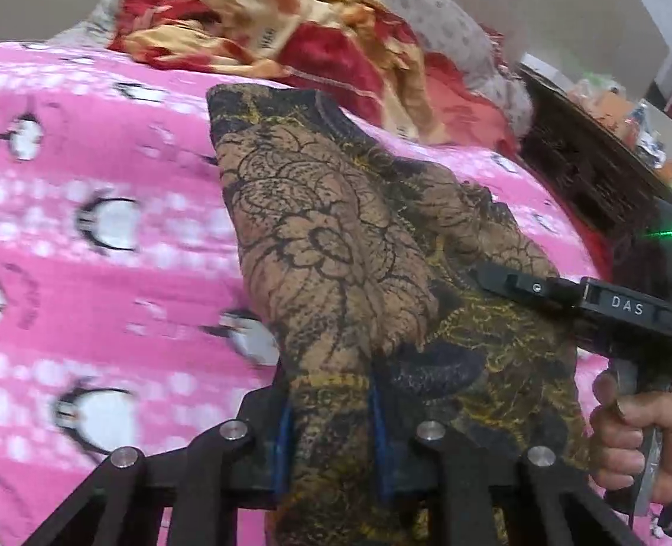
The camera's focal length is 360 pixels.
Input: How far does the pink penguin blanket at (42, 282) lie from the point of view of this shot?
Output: roughly 18.2cm
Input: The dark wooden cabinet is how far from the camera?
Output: roughly 100.1cm
